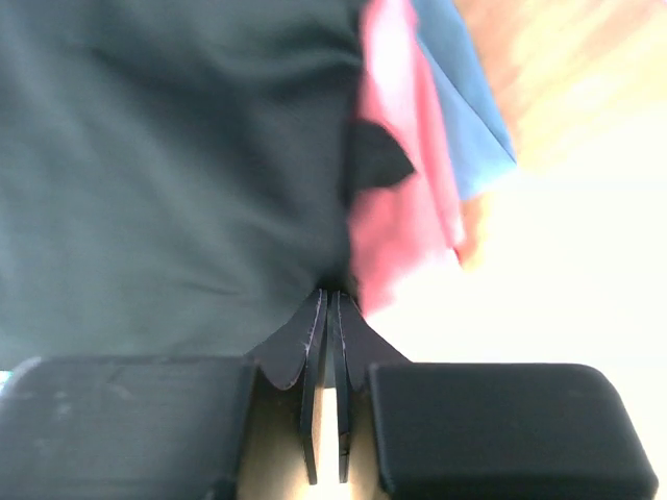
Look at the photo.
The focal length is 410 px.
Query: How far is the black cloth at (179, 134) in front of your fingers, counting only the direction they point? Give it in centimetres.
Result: 4.3 cm
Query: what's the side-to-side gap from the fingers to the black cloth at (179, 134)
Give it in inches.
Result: left by 2.1 in
